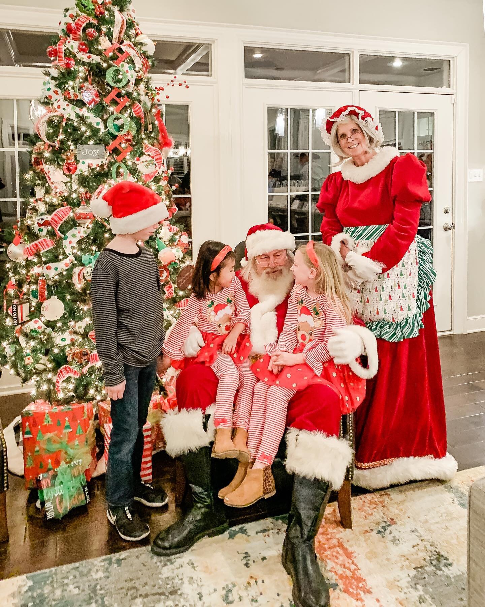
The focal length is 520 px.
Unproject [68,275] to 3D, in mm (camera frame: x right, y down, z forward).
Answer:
(-857, -138, 2557)

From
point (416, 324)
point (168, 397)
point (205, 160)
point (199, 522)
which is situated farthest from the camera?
point (205, 160)

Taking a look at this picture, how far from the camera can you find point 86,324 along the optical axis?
8.52 ft

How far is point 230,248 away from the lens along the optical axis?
7.06 feet

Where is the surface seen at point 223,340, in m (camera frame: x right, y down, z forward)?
(-0.08, 0.16, 2.19)

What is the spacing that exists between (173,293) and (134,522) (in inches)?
49.3

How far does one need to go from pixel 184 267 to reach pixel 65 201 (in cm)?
71

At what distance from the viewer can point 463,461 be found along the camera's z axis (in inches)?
99.8

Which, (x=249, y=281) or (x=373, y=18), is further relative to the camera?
(x=373, y=18)

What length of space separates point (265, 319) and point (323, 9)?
10.4 ft

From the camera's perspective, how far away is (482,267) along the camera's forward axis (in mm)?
5031

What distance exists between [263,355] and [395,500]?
2.79 ft

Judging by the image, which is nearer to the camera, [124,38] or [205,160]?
[124,38]

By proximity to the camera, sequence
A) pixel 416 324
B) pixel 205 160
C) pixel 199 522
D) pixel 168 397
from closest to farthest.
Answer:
1. pixel 199 522
2. pixel 416 324
3. pixel 168 397
4. pixel 205 160

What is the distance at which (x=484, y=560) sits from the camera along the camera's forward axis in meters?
1.17

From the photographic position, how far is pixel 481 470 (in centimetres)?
242

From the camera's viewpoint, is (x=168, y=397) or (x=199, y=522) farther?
(x=168, y=397)

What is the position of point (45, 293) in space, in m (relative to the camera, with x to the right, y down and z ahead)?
(-0.97, -0.05, 2.57)

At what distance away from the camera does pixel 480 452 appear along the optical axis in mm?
2617

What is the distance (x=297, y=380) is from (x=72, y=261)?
1.31 metres

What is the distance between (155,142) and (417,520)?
2173 millimetres

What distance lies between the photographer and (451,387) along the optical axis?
3518 mm

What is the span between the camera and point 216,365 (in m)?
2.06
